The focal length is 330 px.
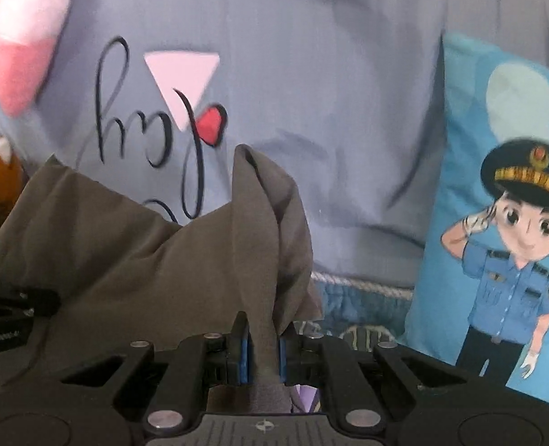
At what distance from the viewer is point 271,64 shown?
1.100ft

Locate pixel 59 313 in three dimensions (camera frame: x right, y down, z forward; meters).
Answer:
(-0.135, 0.055, 0.174)

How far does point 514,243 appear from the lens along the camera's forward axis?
9.03 inches

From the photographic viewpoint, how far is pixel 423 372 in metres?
0.072

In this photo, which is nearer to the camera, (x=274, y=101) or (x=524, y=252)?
(x=524, y=252)

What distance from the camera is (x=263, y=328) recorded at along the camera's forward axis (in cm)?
11.1

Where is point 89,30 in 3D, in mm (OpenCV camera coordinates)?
(-260, -283, 372)

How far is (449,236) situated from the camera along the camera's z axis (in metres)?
0.273

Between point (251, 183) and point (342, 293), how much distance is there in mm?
271

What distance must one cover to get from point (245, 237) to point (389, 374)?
0.074m

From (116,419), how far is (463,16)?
1.319 feet

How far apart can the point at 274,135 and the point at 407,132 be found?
14.2 centimetres

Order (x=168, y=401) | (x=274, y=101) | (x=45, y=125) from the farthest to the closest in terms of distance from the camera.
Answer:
1. (x=45, y=125)
2. (x=274, y=101)
3. (x=168, y=401)

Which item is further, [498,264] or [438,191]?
[438,191]

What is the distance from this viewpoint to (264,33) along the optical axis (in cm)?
32.5

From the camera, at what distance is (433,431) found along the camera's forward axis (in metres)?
0.049

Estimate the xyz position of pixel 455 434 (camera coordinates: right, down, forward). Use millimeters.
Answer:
(34, 39, 47)

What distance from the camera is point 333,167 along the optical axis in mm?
353

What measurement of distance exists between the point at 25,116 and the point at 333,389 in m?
0.626

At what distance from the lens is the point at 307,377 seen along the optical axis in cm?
8.9

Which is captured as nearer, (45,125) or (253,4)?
(253,4)

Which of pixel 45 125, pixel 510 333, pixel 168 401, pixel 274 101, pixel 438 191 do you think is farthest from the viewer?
pixel 45 125
